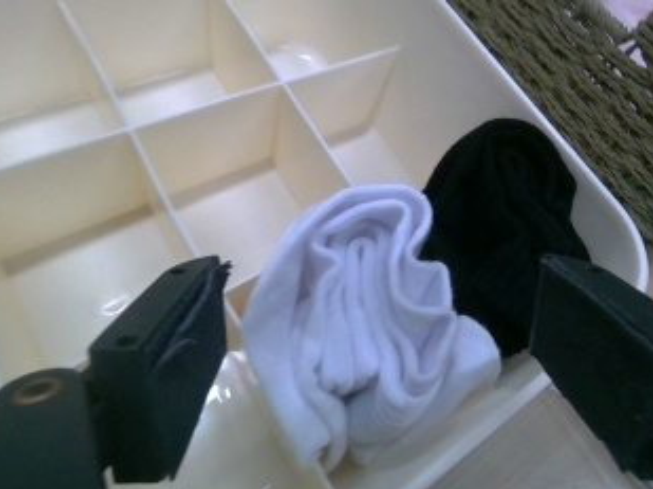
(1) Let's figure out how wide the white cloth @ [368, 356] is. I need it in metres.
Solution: ~0.057m
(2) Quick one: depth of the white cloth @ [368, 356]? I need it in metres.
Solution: ~0.115m
